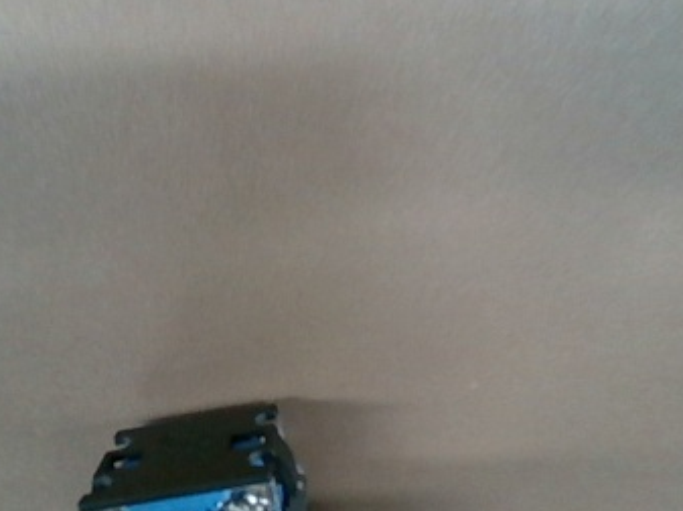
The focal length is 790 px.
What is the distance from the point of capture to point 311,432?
15.4cm

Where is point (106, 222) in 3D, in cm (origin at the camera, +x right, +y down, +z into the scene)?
(-4.3, -0.6, 14.1)

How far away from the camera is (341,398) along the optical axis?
15.2 centimetres

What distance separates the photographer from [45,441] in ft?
0.502

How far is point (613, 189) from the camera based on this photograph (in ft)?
0.464

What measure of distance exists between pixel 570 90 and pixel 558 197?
0.72 inches

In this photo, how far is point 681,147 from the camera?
5.49 inches

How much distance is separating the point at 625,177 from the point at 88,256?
0.097 meters

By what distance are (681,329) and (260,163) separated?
3.26 inches

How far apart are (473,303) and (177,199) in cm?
5.7

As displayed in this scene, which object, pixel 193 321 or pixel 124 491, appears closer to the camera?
pixel 124 491

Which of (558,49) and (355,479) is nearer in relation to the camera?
(558,49)

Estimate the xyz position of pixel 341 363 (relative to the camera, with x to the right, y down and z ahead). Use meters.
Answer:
(0.000, 0.021, 0.150)

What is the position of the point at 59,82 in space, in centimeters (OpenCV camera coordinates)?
(-4.9, -3.0, 13.4)

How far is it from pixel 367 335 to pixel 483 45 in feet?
0.180

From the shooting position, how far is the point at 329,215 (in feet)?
0.464

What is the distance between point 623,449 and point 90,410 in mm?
105

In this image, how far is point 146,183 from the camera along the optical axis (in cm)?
13.9

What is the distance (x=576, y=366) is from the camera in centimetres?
15.1

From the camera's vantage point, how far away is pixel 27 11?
0.427ft
